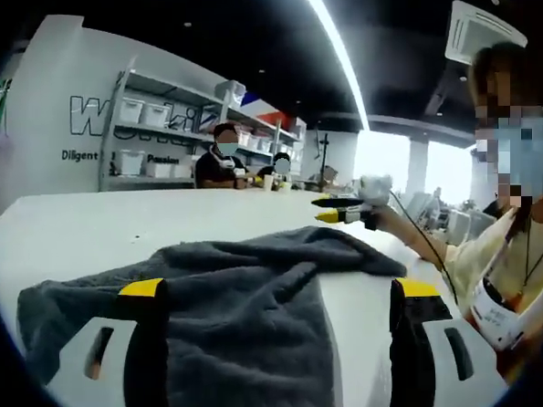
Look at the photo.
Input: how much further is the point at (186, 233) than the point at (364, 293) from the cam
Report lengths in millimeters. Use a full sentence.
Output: Compared with the point at (364, 293), the point at (186, 233) is farther from the lens by 160 millimetres.
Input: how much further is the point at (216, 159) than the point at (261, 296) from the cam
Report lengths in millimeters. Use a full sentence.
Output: Compared with the point at (261, 296), the point at (216, 159) is farther from the lens by 1357 millimetres.
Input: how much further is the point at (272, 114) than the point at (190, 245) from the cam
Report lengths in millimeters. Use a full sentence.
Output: Compared with the point at (190, 245), the point at (272, 114) is farther from the lens by 4320 millimetres.
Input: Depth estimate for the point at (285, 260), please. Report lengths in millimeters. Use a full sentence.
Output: The point at (285, 260) has a depth from the camera of 292 millimetres.
